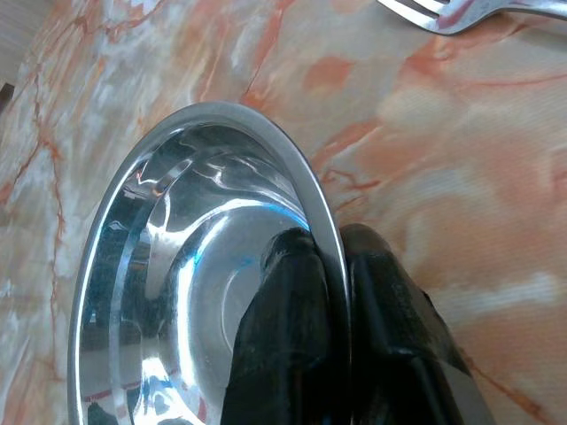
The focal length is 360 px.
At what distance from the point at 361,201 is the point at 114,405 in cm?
13.1

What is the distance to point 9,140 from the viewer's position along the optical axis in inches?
18.26

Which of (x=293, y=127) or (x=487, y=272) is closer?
(x=487, y=272)

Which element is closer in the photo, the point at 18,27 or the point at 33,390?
the point at 33,390

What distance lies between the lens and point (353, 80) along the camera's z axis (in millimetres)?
142

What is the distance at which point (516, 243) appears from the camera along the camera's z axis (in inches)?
3.75

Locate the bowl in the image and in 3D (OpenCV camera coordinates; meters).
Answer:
(177, 265), at (-0.047, 0.025, 0.163)

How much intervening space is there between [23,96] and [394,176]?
21.09 inches

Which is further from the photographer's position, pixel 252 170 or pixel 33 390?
pixel 33 390

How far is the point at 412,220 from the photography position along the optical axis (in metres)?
0.115

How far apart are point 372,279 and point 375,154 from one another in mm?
72

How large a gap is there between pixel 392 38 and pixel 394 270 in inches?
4.02

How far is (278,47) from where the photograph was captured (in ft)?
0.575

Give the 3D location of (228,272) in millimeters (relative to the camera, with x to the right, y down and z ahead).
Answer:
(-22, 27, 152)

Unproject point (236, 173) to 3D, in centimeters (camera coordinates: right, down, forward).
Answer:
(-1.8, -1.5, 14.5)

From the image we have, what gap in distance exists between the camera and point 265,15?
0.189 m

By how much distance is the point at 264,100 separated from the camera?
16.7 cm

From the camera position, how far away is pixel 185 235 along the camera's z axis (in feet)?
0.529
